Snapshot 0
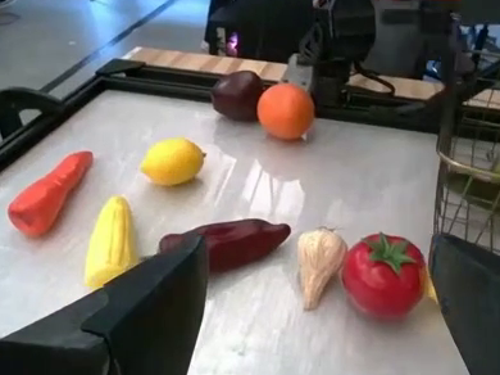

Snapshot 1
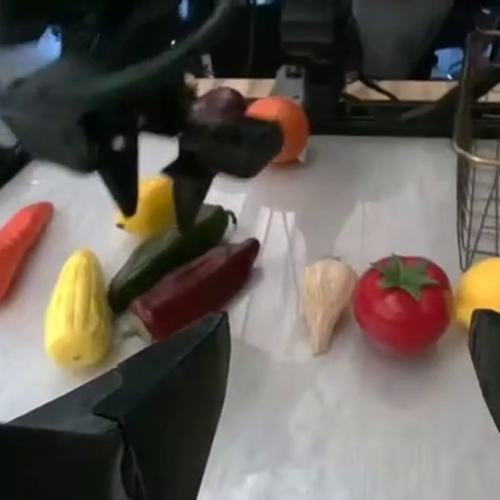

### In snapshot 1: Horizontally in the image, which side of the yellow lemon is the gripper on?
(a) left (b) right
a

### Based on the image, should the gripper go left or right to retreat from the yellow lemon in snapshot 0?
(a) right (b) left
a

